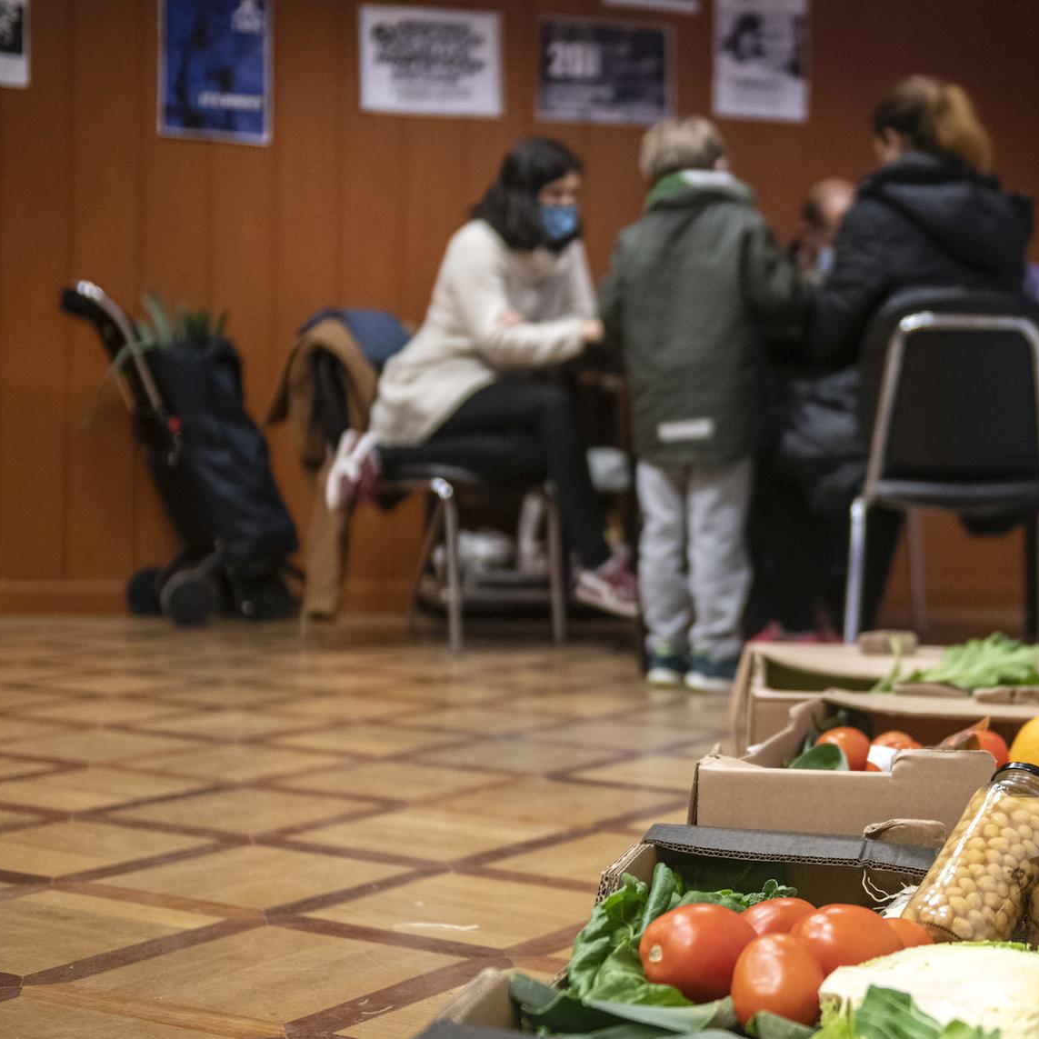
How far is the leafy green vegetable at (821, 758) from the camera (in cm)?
132.5
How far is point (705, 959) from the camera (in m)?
0.875
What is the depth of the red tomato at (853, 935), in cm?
89.3
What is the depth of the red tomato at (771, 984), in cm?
83.6
